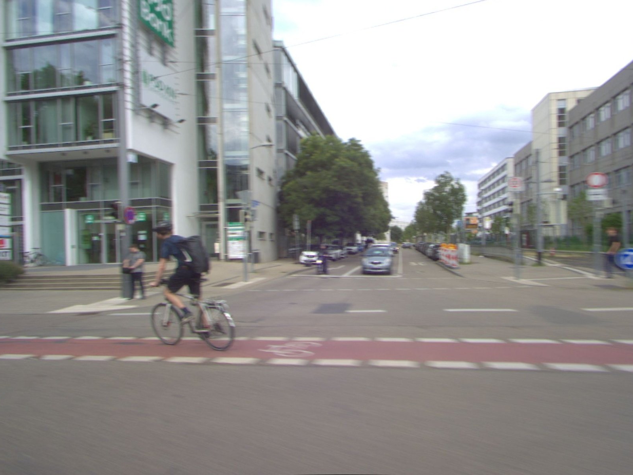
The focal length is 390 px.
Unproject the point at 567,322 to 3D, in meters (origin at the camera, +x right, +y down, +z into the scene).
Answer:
(4.71, 1.53, 6.98)

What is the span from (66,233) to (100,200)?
3.24 meters

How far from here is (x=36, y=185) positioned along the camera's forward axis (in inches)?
1064

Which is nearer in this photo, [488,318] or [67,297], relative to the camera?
[488,318]

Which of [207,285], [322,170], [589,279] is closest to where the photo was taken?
[207,285]

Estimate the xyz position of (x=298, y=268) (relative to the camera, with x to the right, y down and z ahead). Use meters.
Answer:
(-1.06, 1.84, 23.75)

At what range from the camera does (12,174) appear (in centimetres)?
2781

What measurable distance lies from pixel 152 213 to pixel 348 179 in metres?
14.2

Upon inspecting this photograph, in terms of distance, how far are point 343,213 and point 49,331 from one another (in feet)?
82.0

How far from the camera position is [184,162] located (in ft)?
92.0

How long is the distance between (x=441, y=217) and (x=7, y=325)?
98.6 feet

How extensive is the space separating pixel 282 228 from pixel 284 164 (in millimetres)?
6129

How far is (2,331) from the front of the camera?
27.3 ft

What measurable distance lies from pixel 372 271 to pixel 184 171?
594 inches

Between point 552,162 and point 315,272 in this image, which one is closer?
point 315,272

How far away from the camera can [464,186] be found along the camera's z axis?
3194 centimetres

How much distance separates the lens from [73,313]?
441 inches

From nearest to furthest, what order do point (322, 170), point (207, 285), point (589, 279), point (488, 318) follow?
point (207, 285)
point (488, 318)
point (589, 279)
point (322, 170)

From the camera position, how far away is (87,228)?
27.2 meters

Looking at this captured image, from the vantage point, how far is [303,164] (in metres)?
32.9

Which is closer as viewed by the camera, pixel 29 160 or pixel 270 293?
pixel 270 293

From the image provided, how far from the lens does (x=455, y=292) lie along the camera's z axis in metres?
11.8

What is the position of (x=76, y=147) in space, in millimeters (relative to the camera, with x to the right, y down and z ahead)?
(-14238, -5128, 24149)
